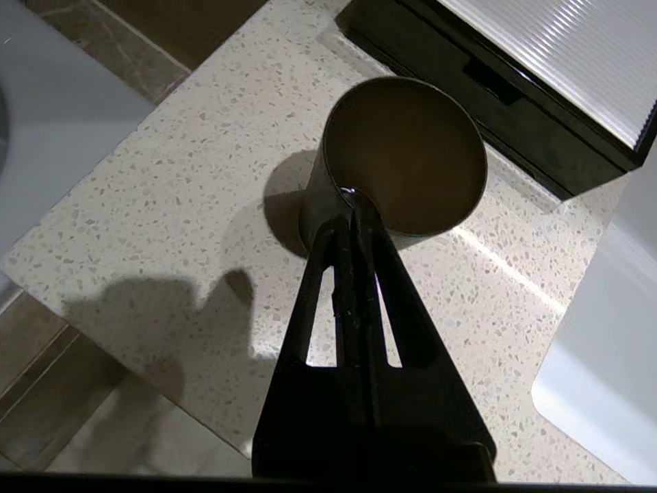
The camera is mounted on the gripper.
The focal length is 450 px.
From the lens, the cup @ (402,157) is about 24cm away.
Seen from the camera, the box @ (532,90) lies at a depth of 29cm.
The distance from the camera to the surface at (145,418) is 102cm.
